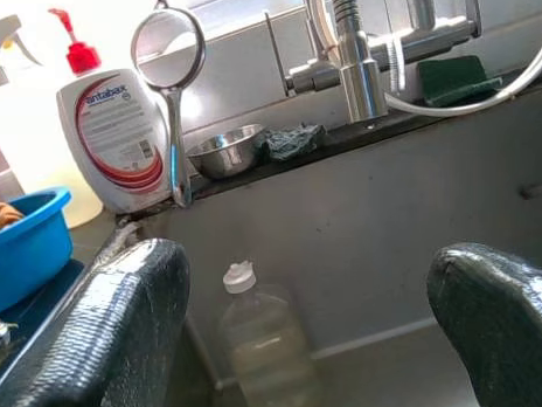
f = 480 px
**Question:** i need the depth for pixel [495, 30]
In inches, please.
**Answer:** approximately 18.8 inches

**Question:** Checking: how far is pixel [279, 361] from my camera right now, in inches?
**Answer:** approximately 17.7 inches

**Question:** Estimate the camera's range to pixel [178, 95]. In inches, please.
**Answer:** approximately 18.4 inches

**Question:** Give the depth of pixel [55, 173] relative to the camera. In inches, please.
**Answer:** approximately 18.5 inches

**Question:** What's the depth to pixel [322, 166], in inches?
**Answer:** approximately 18.0 inches

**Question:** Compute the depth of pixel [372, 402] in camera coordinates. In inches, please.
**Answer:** approximately 17.6 inches

